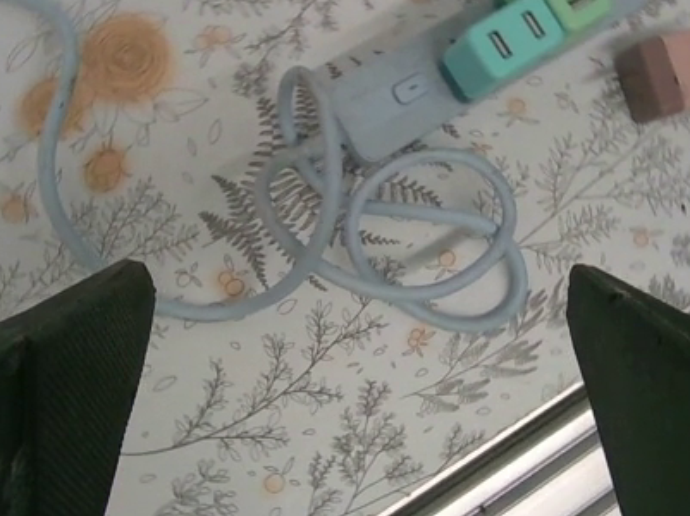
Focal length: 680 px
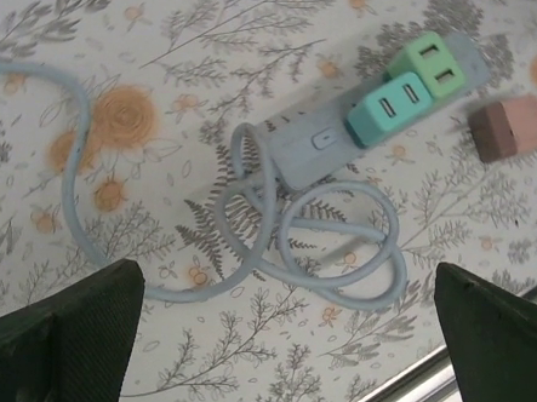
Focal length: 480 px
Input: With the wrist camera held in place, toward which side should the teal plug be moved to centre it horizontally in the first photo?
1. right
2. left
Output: 2.
